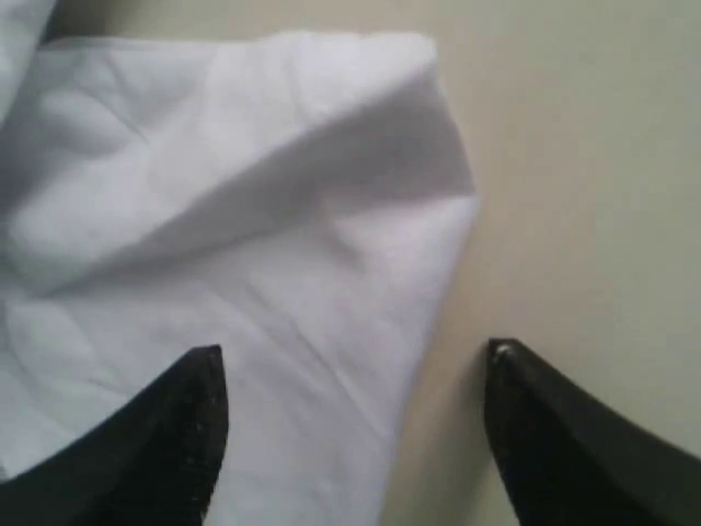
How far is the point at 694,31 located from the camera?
0.094m

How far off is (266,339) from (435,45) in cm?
7.7

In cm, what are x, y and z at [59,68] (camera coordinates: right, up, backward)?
(-6.3, 3.7, -11.9)

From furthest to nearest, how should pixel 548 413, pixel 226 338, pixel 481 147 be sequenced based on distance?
pixel 226 338
pixel 481 147
pixel 548 413

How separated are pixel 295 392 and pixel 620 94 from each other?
0.318 feet

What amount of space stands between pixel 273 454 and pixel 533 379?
0.075 meters

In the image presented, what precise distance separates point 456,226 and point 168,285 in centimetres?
7.2

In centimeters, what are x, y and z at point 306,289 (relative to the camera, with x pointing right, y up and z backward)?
(-1.0, -1.2, -12.5)

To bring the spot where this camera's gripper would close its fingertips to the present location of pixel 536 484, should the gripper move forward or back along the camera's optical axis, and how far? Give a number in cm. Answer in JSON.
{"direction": "back", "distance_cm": 2.7}

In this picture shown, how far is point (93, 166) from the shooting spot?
0.414 ft

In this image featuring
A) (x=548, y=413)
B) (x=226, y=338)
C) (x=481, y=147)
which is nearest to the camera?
(x=548, y=413)

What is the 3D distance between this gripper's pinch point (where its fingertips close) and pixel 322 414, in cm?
2.1

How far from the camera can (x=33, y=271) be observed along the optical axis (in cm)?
13.9

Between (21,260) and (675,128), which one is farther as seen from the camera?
(21,260)

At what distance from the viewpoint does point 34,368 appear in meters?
0.153

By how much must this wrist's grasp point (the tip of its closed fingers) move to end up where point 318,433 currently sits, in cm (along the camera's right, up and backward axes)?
(-0.9, -1.7, -1.7)

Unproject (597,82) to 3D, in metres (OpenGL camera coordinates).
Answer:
(0.045, 0.029, -0.099)

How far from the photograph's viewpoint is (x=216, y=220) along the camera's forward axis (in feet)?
0.409

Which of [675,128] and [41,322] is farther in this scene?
[41,322]

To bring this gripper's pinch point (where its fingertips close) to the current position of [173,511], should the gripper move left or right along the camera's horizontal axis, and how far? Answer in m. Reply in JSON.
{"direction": "left", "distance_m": 0.030}

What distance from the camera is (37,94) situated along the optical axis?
121 millimetres

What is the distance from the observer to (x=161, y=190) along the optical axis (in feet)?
0.409

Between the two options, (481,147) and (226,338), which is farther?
(226,338)

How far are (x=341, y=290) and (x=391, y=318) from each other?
0.51 inches

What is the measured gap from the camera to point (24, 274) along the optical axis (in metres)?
0.140

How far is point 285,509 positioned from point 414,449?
1.58 inches

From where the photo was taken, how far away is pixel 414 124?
107 millimetres
